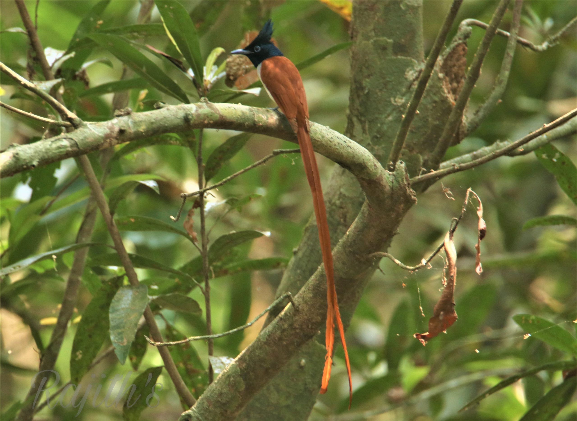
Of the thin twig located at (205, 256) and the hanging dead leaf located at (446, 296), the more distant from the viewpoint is the thin twig.
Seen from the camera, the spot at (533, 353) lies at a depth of 1.244 metres.
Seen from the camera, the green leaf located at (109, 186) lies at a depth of 1.037 metres.
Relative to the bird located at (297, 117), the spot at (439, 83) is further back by 0.172 metres.
